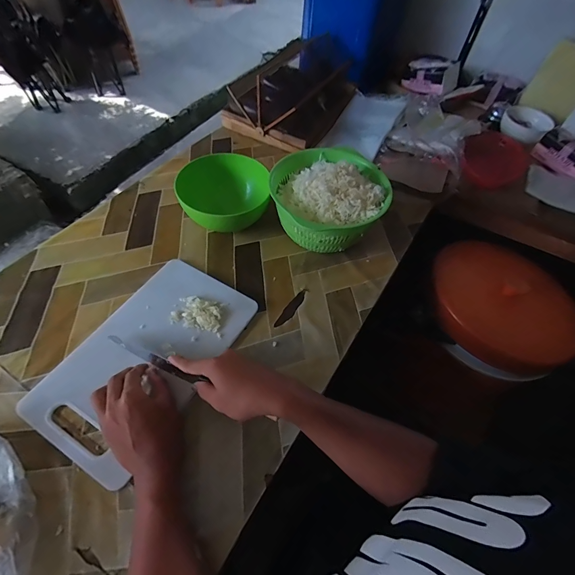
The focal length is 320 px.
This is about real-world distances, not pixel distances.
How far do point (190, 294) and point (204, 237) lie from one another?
0.477ft

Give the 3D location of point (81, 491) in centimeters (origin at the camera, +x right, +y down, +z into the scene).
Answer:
(-25.9, 25.7, 40.7)

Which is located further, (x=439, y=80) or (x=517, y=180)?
(x=439, y=80)

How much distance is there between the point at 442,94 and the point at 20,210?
2.111m

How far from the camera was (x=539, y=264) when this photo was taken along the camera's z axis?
80.8cm

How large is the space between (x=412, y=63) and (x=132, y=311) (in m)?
1.029

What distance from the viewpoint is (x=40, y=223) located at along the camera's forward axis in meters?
1.932

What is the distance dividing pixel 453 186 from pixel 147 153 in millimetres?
2302

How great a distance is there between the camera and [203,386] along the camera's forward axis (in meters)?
0.434

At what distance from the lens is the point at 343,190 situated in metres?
0.576

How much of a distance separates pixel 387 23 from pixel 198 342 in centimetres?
105.1

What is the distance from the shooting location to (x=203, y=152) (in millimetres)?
813

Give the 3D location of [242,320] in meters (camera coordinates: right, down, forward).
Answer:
(-0.076, 0.057, 0.553)

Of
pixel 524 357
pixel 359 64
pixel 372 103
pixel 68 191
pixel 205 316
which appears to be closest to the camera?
pixel 205 316

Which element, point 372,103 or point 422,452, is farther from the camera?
point 372,103

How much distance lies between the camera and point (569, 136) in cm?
84.7

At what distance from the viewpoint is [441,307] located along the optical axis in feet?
2.249

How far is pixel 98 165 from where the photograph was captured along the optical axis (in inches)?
82.31

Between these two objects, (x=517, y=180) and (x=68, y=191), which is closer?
(x=517, y=180)

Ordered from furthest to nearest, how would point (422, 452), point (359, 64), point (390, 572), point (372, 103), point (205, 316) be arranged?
point (359, 64) → point (372, 103) → point (205, 316) → point (422, 452) → point (390, 572)

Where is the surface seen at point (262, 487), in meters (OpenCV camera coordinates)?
(-0.033, 0.261, 0.422)

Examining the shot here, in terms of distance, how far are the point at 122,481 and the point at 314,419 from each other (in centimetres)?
26.2

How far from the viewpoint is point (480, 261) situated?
0.759 meters
